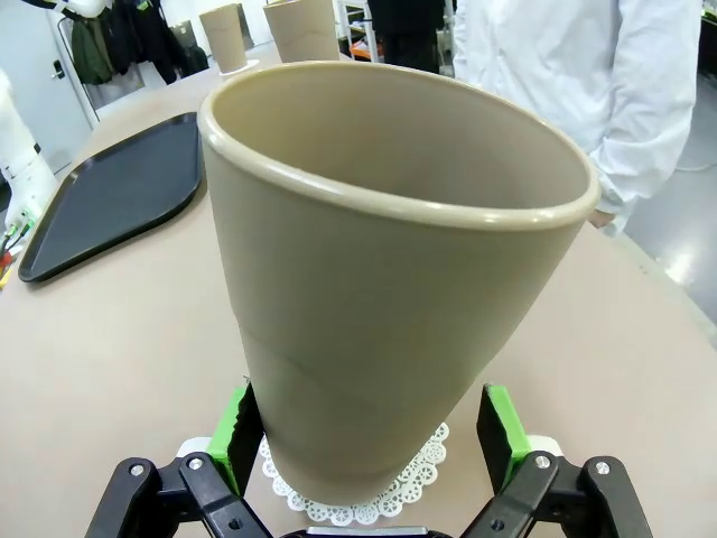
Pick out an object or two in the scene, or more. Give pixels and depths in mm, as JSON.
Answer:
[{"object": "lacy white coaster", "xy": [365, 513], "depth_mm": 164}]

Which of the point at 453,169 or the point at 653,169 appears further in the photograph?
the point at 653,169

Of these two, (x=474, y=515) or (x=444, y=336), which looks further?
(x=474, y=515)

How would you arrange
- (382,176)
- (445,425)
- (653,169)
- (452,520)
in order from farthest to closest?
(653,169), (445,425), (452,520), (382,176)

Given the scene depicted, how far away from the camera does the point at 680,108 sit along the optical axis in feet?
1.236

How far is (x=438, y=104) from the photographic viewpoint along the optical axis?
0.317ft

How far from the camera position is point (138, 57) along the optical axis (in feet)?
9.554

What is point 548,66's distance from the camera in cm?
47.0

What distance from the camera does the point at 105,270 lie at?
13.42 inches

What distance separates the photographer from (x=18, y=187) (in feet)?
2.212

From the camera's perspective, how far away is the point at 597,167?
1.597 ft

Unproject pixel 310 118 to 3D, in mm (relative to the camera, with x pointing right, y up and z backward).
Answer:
(-13, 41, -96)

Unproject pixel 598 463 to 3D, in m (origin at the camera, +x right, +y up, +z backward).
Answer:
(0.059, -0.045, -0.081)

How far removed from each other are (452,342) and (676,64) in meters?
0.545

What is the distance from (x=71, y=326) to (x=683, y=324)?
466 mm

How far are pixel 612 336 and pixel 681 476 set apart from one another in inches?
3.64

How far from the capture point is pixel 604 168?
47.6 cm

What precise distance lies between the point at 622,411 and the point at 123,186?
0.572 metres
